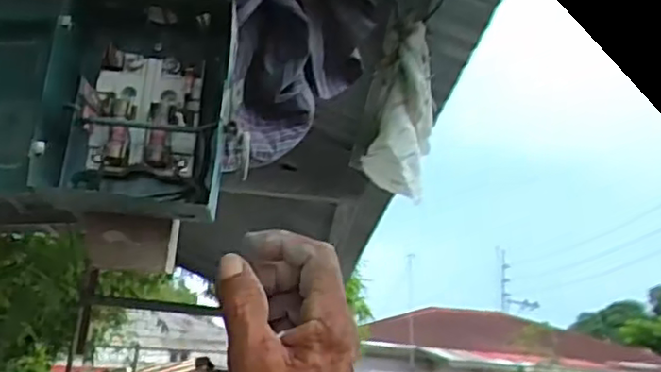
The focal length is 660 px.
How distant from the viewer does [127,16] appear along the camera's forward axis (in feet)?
1.872

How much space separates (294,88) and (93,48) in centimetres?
19.4

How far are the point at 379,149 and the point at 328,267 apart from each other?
0.717m

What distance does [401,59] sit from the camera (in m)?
1.103

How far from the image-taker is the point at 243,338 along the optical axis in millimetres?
341

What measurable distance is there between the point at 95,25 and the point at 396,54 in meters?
0.652

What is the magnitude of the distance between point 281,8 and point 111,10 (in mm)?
172

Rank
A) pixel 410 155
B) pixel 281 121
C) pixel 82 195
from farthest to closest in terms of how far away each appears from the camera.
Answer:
pixel 410 155 > pixel 281 121 > pixel 82 195

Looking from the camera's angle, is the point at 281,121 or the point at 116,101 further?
the point at 281,121

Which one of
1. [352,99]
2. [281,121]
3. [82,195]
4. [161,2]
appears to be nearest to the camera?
[82,195]

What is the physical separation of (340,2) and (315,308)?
443 mm

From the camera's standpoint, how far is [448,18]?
134.8cm

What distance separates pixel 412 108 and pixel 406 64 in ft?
0.239

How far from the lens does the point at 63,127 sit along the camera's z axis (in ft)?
1.766

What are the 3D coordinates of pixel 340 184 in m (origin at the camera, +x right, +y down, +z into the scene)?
(0.029, -0.004, 1.924)

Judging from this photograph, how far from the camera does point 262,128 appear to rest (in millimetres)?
662

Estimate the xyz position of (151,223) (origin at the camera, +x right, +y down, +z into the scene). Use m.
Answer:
(-0.149, 0.031, 0.544)

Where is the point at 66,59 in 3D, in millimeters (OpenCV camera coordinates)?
(-219, -105, 545)

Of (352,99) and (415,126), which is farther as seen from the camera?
(352,99)

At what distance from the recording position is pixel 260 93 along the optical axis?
65.6 cm

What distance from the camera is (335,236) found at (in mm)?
2760

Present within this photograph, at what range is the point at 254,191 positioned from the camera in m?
2.061
